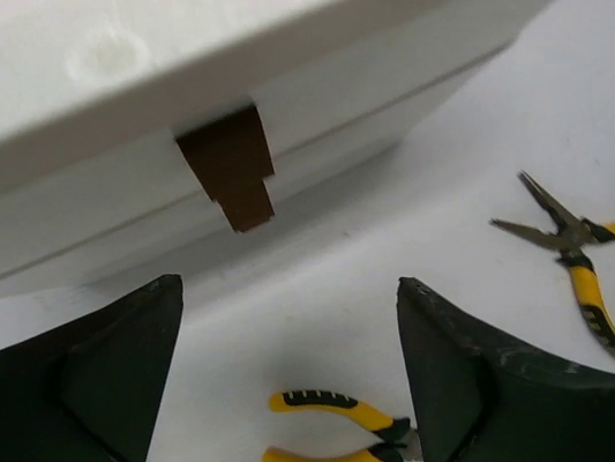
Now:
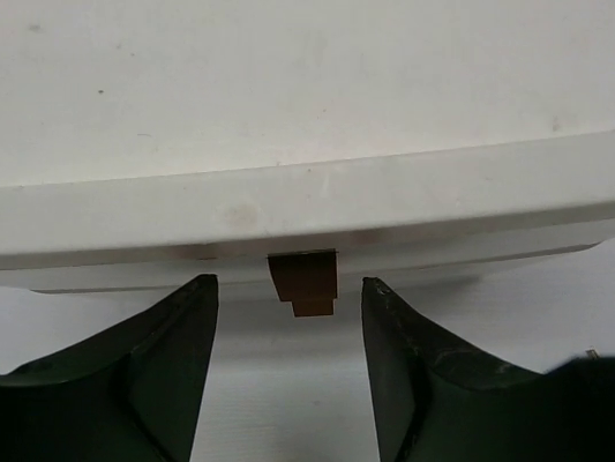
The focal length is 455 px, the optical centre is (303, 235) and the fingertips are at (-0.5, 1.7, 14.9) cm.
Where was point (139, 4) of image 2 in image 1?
out of view
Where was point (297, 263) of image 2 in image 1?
[213, 135]
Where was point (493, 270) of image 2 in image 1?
[418, 118]
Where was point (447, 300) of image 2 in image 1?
[377, 174]
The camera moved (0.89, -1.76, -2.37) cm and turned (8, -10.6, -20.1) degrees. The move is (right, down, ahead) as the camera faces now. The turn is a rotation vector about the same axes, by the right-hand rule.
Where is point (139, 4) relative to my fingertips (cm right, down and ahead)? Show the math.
In image 1: out of view, so can't triangulate
Estimated depth ≈ 13.1 cm
Right of the camera = (x - centre x) × depth / focal length = (139 - 303) × 13.1 / 455 = -4.7 cm
Down from the camera = (y - centre y) × depth / focal length = (4 - 235) × 13.1 / 455 = -6.7 cm
Offset = (right, down, depth) - fingertips = (-4.7, -6.7, 13.1) - (-0.5, 1.7, 14.9) = (-4.2, -8.4, -1.8) cm
Between the fingers? no
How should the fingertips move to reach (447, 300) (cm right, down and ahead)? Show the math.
In image 1: (377, 174)
Lens distortion: small
Corrected for the turn = (377, 174) rotated by (-8, 10.6, 20.1) degrees = (471, 281)
Shift in x = 471 - 447 = 24 px
Pixels from centre = 471 - 303 = 168 px
Depth = (focal length × move right - pixels from centre × move ahead) / shift = (455 × 0.89 - 168 × (-2.37)) / 24 = (404.95 - (-398.16)) / 24 = 803.11 / 24 = 33.5 cm
Right of the camera = (x - centre x) × depth / focal length = (447 - 303) × 33.5 / 455 = 10.6 cm
Down from the camera = (y - centre y) × depth / focal length = (300 - 235) × 33.5 / 455 = 4.8 cm
Offset = (right, down, depth) - fingertips = (10.6, 4.8, 33.5) - (-0.5, 1.7, 14.9) = (11.1, 3.1, 18.6) cm
Between the fingers? no
